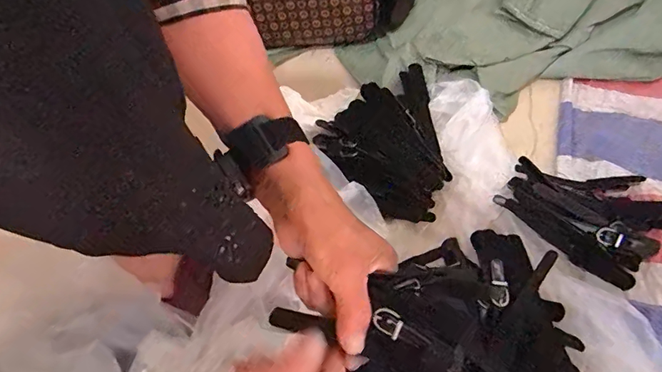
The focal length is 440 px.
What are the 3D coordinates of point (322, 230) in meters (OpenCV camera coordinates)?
(-0.005, 0.029, 0.295)

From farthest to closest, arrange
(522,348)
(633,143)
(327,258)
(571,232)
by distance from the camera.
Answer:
(633,143) → (571,232) → (522,348) → (327,258)

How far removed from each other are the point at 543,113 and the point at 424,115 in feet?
0.496

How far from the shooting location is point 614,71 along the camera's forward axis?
51.5cm

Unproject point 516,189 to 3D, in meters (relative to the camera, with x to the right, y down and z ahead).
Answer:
(0.192, 0.003, 0.443)

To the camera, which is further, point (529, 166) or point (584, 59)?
point (584, 59)

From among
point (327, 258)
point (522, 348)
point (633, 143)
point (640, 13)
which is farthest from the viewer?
point (640, 13)

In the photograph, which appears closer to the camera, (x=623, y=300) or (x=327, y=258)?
(x=327, y=258)

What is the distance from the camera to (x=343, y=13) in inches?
22.30

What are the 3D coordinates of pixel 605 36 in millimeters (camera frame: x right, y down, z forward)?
(349, -190, 527)

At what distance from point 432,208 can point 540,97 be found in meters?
0.216

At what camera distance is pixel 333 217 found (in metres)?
0.297

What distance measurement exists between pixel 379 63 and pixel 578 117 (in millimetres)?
260

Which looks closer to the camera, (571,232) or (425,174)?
(571,232)

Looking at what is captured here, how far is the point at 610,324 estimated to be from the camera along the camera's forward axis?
0.364m

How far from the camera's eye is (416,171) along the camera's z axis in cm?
48.7

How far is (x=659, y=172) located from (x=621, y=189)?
5.8cm

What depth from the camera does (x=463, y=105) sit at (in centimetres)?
50.3

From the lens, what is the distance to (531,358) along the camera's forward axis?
1.159ft

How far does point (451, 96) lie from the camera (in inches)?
20.39

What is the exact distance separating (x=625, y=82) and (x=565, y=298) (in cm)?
30.5

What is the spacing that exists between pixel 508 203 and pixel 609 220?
9.2 cm

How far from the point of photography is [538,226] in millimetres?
427
